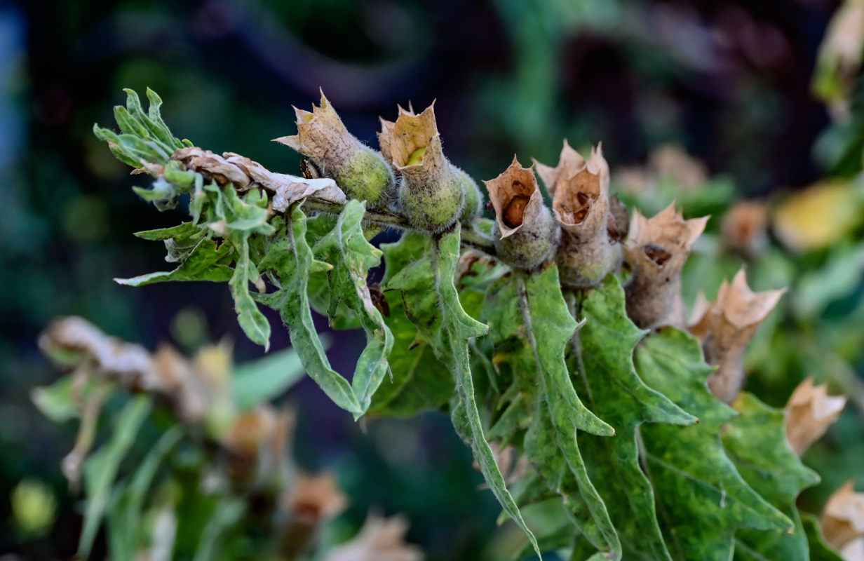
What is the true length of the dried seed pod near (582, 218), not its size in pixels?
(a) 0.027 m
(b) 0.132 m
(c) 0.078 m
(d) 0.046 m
(a)
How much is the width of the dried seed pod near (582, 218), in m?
0.011 m.
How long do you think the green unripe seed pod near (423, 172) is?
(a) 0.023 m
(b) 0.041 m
(a)
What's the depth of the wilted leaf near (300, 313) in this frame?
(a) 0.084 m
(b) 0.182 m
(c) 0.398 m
(b)
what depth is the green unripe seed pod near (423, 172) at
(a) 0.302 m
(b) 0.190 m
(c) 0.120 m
(b)
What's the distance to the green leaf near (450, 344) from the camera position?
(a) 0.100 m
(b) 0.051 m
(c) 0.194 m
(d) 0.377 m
(c)
